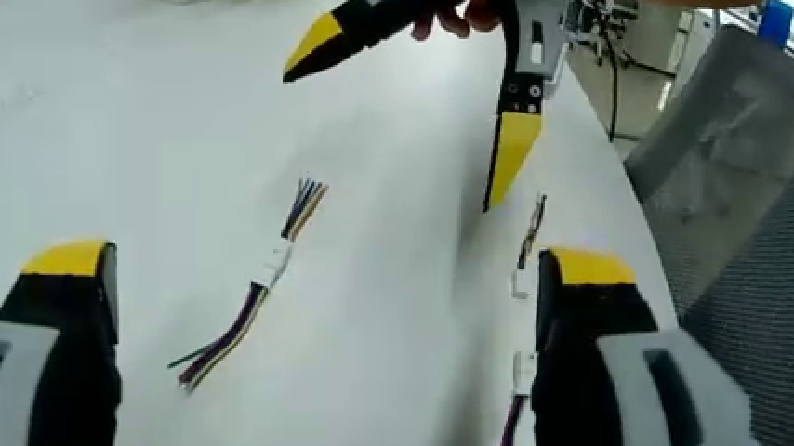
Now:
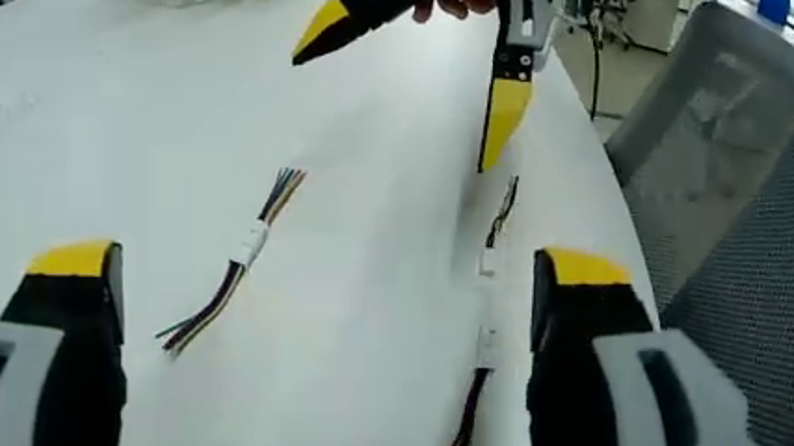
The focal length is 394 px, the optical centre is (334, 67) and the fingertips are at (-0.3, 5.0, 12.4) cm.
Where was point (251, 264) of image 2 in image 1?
[274, 286]
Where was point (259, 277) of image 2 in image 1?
[281, 299]
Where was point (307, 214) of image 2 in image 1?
[329, 230]
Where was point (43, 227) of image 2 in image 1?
[41, 223]
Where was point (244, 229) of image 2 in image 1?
[266, 249]
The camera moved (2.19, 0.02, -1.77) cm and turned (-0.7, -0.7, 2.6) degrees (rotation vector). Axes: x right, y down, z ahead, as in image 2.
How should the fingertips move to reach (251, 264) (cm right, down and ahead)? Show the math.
Same point in image 1: (274, 286)
Lens distortion: noticeable, but triangulation still works here
Corrected for the turn = (274, 286) rotated by (0.7, 0.7, -2.6) degrees = (289, 282)
Parallax in x = 289 - 251 = 38 px
Pixels from centre = 289 - 334 = -45 px
Depth = (focal length * move right - pixels from centre * move ahead) / parallax = (394 * 2.19 - (-45) * (-1.77)) / 38 = (862.86 - 79.65) / 38 = 783.21 / 38 = 20.6 cm
Right of the camera ~ -4.8 cm
Down from the camera ~ 11.5 cm
Offset = (right, down, depth) - fingertips = (-4.8, 11.5, 20.6) - (-0.3, 5.0, 12.4) = (-4.5, 6.5, 8.2) cm
If I closed now, would that point be between the fingertips? no
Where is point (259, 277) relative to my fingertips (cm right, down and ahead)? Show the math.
Same point in image 1: (281, 299)
Lens distortion: too large to triangulate
Depth by eye ~ 19.4 cm
Right of the camera ~ -4.2 cm
Down from the camera ~ 11.7 cm
Offset = (right, down, depth) - fingertips = (-4.2, 11.7, 19.4) - (-0.3, 5.0, 12.4) = (-3.9, 6.7, 7.0) cm
If I closed now, would that point be between the fingertips? no
